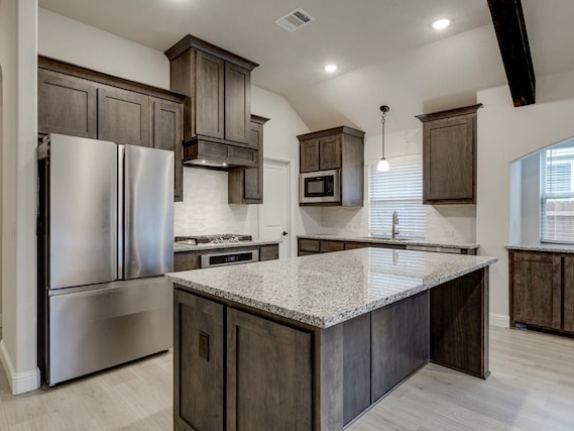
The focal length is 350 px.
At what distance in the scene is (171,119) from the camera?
3707 mm

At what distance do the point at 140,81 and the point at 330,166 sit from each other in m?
2.80

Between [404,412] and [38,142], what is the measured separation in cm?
336

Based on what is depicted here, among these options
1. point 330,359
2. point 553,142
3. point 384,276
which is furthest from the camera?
point 553,142

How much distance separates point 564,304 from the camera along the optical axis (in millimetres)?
3573

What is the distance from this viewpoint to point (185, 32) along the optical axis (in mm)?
3571

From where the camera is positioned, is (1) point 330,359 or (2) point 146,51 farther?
(2) point 146,51

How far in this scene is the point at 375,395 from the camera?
7.70 feet

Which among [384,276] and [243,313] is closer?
[243,313]

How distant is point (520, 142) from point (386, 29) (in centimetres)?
188

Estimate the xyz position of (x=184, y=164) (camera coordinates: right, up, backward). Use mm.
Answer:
(-1197, 598, -4073)

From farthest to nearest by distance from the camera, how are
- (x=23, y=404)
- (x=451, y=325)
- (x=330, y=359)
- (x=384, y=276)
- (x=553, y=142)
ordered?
(x=553, y=142) → (x=451, y=325) → (x=23, y=404) → (x=384, y=276) → (x=330, y=359)

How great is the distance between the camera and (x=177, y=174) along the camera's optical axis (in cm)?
373

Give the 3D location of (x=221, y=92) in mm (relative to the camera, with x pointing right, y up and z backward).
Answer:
(-743, 1391, -3973)

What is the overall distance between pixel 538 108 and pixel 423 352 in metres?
2.83

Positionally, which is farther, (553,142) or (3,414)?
(553,142)

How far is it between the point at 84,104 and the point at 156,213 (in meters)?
1.18

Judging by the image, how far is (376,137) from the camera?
17.7 ft

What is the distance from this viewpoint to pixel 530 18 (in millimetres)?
3193

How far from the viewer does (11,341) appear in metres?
2.60

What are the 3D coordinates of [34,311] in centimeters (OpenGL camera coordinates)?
(-181, -69, -249)

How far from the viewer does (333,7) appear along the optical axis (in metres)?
3.14

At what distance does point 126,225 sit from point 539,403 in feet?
10.5
